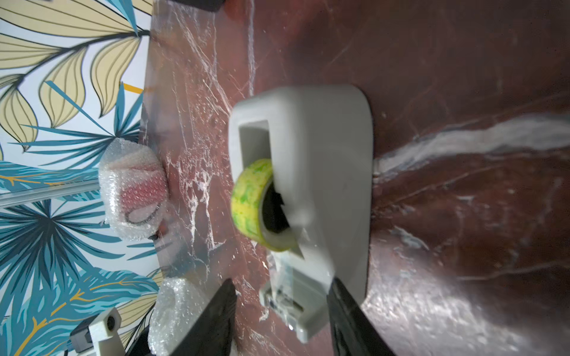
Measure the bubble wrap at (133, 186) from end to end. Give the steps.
True size ~ 19.9 cm
Endpoints: (128, 141), (139, 239)
Size in the image = sqrt((139 - 128)**2 + (239 - 141)**2) = 99 px
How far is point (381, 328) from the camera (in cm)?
11.5
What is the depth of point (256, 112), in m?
0.082
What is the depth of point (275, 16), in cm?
13.0
